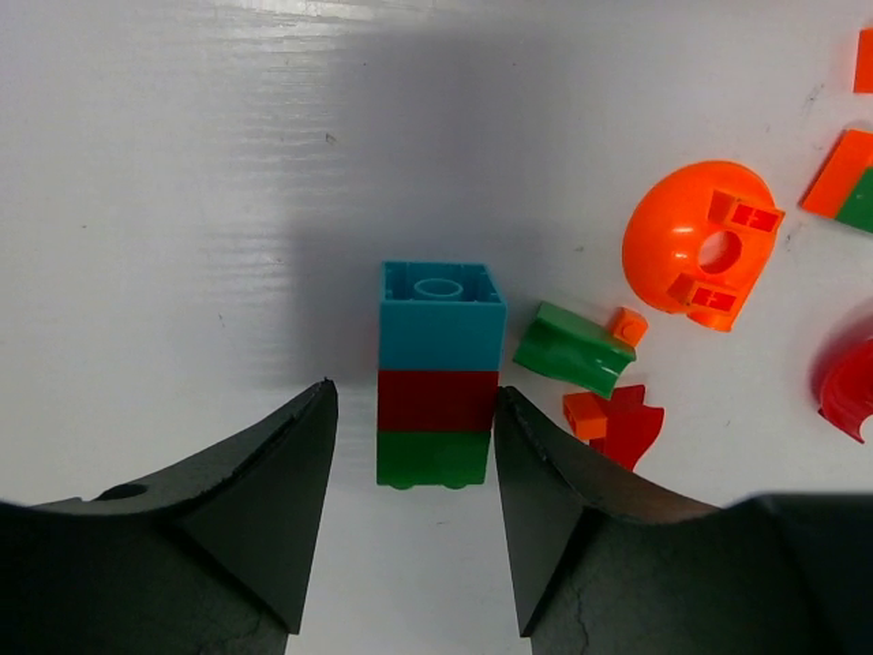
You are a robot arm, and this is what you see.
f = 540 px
A point further along the ray from the lime green lego at column 565, row 347 past the green brick at column 855, row 212 lies on which side of the green brick at column 855, row 212, right or left? -> Right
Asked to hand over the left-hand one of the two as seen in the picture, which would you give, the lime green lego at column 565, row 347 or the green brick at column 855, row 212? -> The lime green lego
